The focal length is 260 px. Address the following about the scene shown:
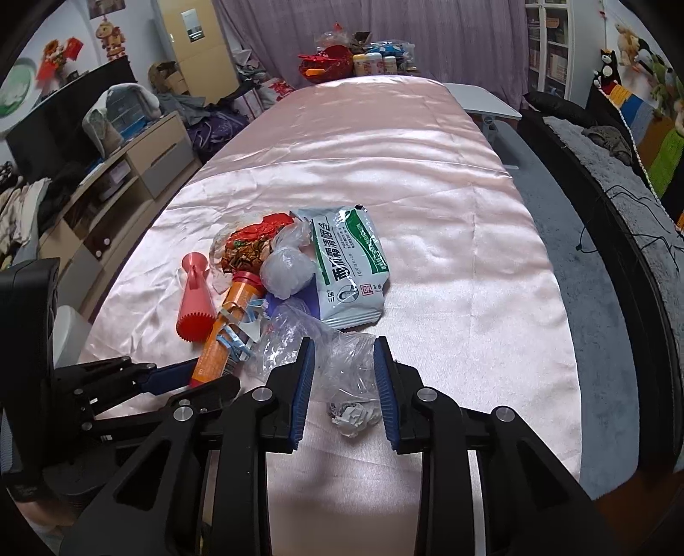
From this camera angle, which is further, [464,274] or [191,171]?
[191,171]

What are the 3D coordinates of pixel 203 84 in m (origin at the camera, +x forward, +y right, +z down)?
(1.393, -1.067, -1.529)

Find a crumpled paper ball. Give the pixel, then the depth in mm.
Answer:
[352,417], 127 mm

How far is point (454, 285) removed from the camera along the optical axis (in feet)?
0.625

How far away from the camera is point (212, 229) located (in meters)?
0.295

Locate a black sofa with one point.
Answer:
[632,222]

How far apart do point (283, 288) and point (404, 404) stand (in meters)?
0.117

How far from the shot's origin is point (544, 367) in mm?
136

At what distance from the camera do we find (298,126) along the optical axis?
46.5 centimetres

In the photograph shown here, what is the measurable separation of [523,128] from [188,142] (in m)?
2.094

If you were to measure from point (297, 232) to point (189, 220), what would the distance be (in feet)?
0.743

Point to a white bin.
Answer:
(68, 333)

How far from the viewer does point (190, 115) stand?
1.341 metres

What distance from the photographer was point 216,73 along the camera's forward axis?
4.657 feet

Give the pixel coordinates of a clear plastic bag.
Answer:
(342, 363)

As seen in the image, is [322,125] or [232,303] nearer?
[232,303]

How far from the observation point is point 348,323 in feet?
0.585

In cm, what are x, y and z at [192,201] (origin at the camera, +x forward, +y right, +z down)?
(35.3, -23.4, -12.6)

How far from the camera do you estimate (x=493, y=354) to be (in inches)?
5.99

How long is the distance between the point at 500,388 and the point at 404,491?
0.087m

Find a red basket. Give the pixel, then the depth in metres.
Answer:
(338, 64), 0.719 metres

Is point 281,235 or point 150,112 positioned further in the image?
point 150,112

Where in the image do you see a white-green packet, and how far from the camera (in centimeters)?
(350,264), 19.2 centimeters
